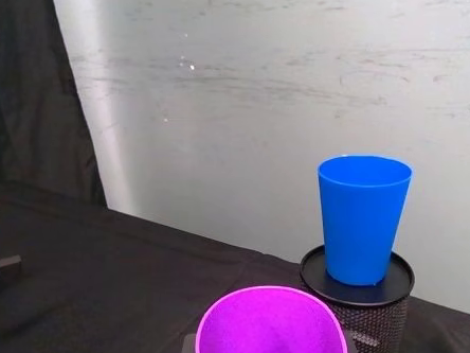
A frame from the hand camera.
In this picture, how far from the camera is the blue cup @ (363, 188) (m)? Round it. The blue cup @ (363, 188) sits about 0.26 m away.
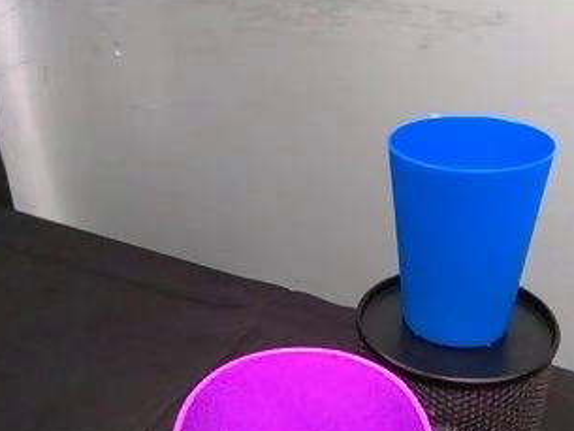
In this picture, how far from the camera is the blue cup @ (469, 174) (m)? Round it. The blue cup @ (469, 174) sits about 0.26 m away.
